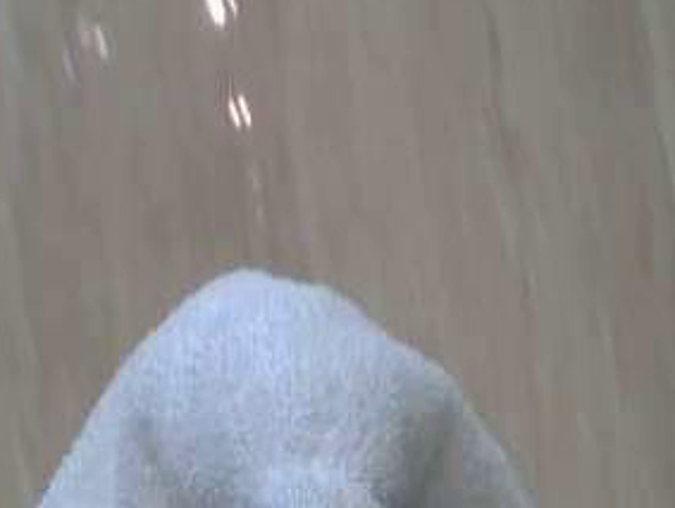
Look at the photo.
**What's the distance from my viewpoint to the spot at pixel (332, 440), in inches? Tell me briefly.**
7.8 in.

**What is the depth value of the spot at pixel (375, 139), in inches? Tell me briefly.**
Close to 13.2 in.

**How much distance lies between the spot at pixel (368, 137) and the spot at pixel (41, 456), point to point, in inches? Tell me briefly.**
Looks like 6.8 in.

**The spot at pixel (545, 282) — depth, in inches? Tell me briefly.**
Around 12.9 in.

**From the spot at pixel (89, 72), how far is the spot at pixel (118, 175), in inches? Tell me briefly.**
They're about 1.5 in apart.

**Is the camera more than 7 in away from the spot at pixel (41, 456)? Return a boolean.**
true

